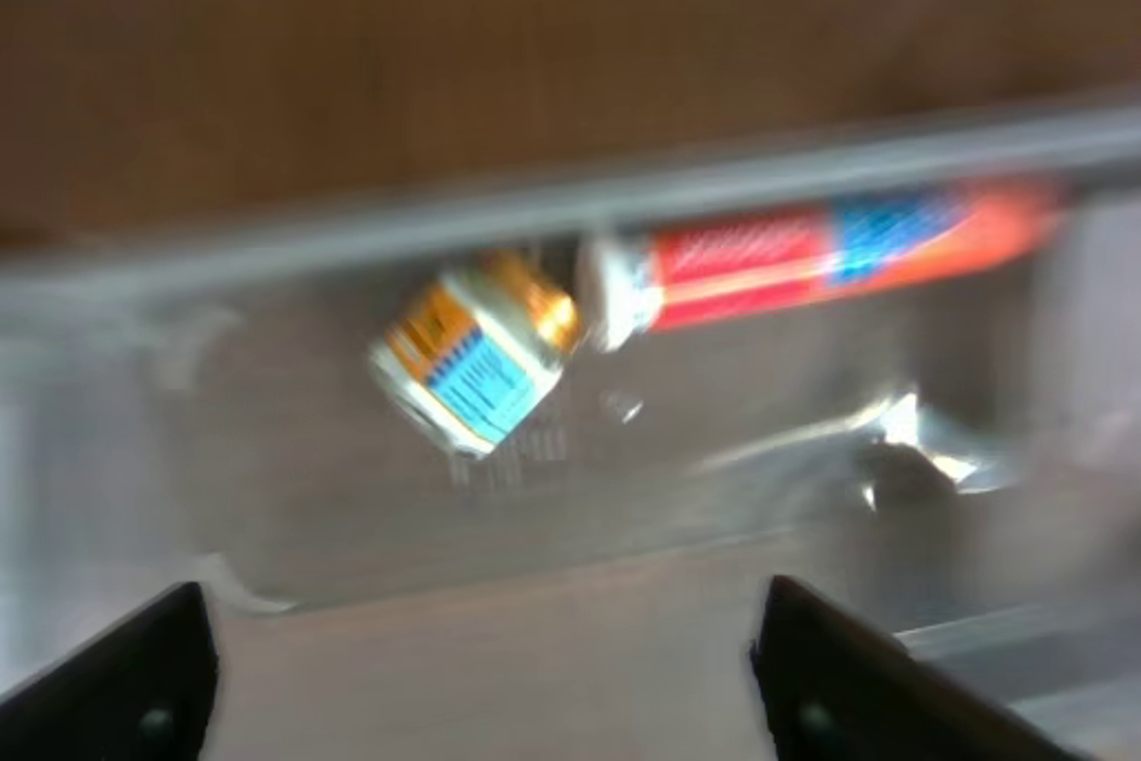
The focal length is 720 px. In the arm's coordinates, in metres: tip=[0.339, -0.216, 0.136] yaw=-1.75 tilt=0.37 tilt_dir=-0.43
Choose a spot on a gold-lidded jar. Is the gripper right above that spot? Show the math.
Gold-lidded jar: at (474, 352)
Spot straight below the gripper: (451, 430)
Error right in the picture ≈ 0.006 m
Error up in the picture ≈ 0.025 m
Picture right, in the arm's axes = (cos(yaw), sin(yaw)) = (cos(-1.75), sin(-1.75)) = (-0.178, -0.984)
Picture up, in the arm's axes = (-sin(yaw), cos(yaw)) = (0.984, -0.178)
Move = error right · picture right + error up · picture up = 0.006 · (-0.178, -0.984) + 0.025 · (0.984, -0.178) = (0.024, -0.010) m
Target = tip + move = (0.339, -0.216) + (0.024, -0.010) = (0.363, -0.226) m
Length of the move = √(0.024² + (-0.010)²) = 0.026 m
Lined up (within 0.02 m)? 0.026 ≥ 0.02, so no
